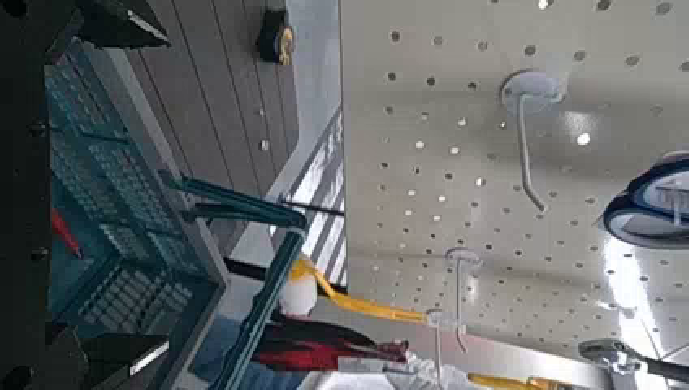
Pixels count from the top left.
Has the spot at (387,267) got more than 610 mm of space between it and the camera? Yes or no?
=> No
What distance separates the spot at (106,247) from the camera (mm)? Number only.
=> 404
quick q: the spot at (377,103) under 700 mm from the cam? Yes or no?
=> Yes
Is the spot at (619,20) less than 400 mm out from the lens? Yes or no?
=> Yes
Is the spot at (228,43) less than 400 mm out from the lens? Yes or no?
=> No
